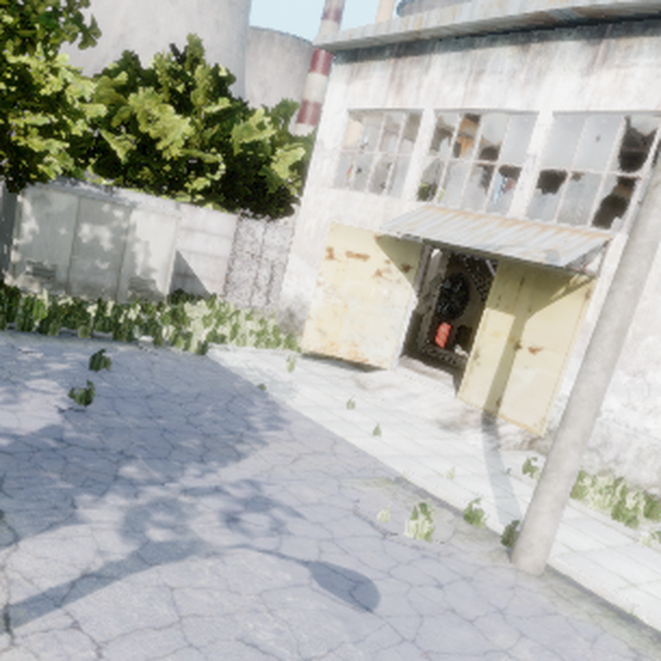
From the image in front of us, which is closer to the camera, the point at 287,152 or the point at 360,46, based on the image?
the point at 360,46

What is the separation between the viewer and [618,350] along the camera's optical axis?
9.61 metres

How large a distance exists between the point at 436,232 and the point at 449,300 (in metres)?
13.1

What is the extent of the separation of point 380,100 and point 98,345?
1228cm

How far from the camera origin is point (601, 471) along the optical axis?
52.8 ft

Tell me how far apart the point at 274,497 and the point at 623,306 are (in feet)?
17.9

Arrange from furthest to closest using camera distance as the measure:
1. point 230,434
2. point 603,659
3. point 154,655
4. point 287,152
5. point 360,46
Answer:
point 287,152, point 360,46, point 230,434, point 603,659, point 154,655

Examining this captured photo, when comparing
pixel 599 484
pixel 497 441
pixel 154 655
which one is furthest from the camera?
pixel 497 441

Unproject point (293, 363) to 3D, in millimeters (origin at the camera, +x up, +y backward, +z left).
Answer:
(-996, -19471, 1100)

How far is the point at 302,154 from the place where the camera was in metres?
32.4

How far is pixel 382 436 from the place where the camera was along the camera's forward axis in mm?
15253

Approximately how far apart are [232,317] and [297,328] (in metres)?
2.40

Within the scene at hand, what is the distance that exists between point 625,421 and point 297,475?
8319 mm

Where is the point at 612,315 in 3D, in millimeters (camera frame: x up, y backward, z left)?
(133, -9533, -3641)

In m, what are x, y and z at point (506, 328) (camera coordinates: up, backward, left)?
(-0.06, -18.55, -4.46)

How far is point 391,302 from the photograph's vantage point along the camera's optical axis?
2126 cm

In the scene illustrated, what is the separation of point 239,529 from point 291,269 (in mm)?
17838

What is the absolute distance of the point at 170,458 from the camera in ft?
35.2

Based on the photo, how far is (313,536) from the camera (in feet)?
30.3

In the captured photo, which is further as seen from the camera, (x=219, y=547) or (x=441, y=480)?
(x=441, y=480)

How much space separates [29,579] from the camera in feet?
21.3

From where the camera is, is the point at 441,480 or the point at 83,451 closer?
the point at 83,451

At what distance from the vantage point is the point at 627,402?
15905mm
